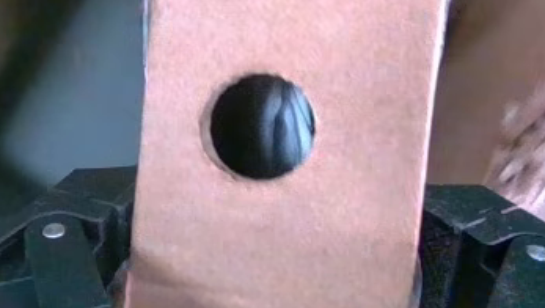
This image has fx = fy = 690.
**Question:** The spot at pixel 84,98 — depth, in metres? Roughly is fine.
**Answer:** ~0.48 m

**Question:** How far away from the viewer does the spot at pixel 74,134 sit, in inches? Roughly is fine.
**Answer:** ~19 in

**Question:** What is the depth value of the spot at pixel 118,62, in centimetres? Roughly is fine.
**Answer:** ~48 cm

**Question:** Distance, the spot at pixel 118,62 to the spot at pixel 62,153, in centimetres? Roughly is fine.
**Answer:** ~8 cm

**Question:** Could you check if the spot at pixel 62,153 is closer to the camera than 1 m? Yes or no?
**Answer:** yes

